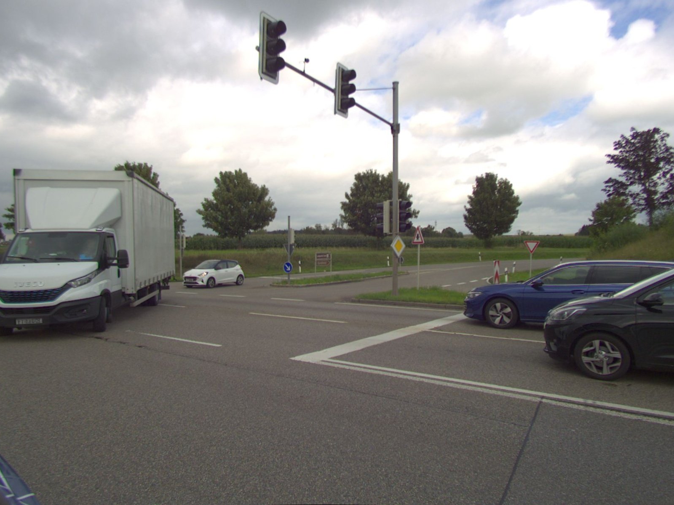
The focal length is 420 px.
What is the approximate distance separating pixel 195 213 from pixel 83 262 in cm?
3952

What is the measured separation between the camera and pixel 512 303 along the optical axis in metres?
9.11

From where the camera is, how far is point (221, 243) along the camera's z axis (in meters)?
57.8

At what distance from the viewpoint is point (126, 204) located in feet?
33.9

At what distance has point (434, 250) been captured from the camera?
196ft

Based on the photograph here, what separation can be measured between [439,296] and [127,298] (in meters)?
9.95

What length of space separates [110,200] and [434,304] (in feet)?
31.2

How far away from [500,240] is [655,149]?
45.2 m

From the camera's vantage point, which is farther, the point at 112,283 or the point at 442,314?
the point at 442,314

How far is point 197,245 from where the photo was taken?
5698cm

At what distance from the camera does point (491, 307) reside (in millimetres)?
9376

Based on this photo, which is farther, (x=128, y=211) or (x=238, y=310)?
(x=238, y=310)

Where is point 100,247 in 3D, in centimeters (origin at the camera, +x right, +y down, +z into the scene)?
(-531, -11, 927)

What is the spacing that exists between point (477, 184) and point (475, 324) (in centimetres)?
5514

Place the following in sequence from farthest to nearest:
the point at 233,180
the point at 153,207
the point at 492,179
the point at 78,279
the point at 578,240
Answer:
the point at 578,240, the point at 492,179, the point at 233,180, the point at 153,207, the point at 78,279

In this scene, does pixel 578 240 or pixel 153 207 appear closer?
pixel 153 207

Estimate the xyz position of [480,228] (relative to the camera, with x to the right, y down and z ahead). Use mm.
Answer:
(21199, -3501, 62816)

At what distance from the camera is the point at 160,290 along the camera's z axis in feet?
45.0

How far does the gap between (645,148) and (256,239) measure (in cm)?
4554

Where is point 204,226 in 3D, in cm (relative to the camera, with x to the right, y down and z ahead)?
(-1530, -289, 4800)

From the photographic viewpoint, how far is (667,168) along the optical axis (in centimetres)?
3034

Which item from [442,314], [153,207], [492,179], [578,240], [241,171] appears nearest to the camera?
[442,314]

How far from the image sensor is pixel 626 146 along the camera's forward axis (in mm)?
32070
